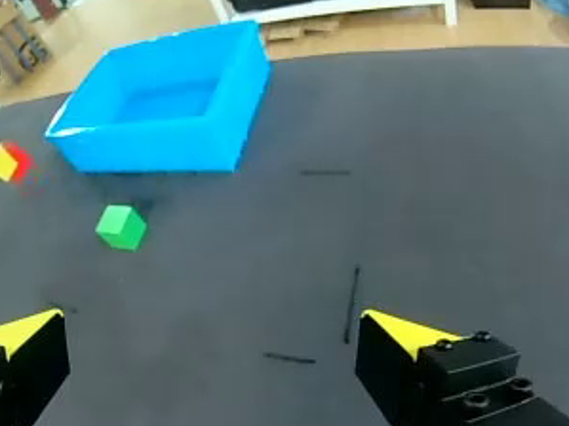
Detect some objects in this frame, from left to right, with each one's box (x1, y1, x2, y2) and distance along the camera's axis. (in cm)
1. blue plastic bin: [44, 21, 270, 173], 49.3 cm
2. green cube: [97, 205, 147, 251], 35.7 cm

